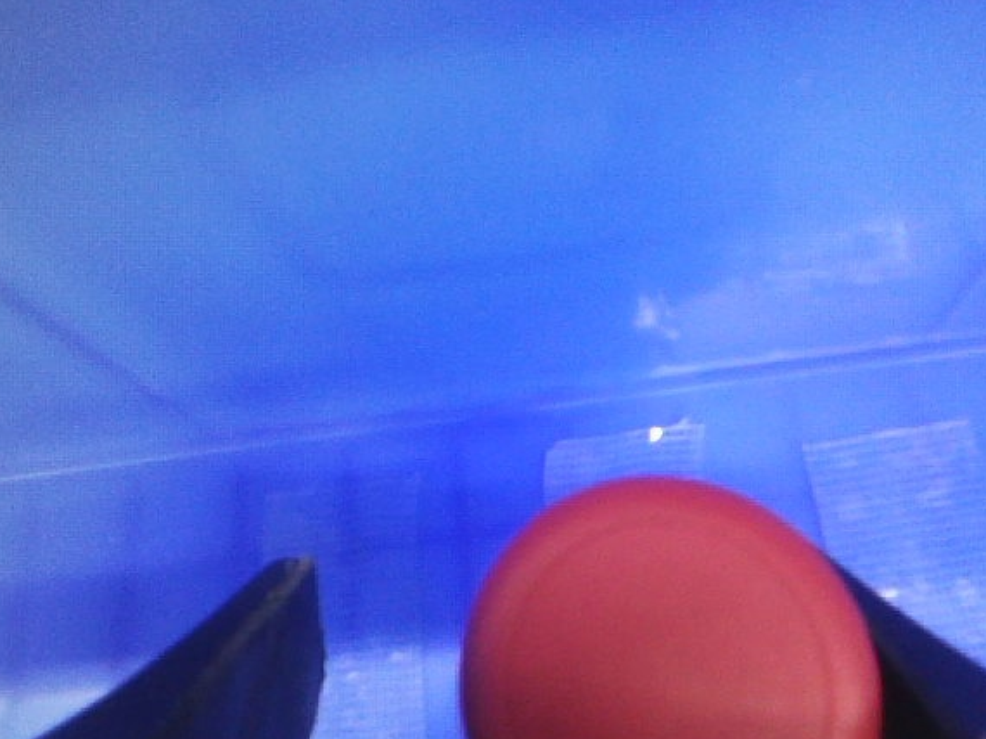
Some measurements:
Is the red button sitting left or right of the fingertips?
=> Right
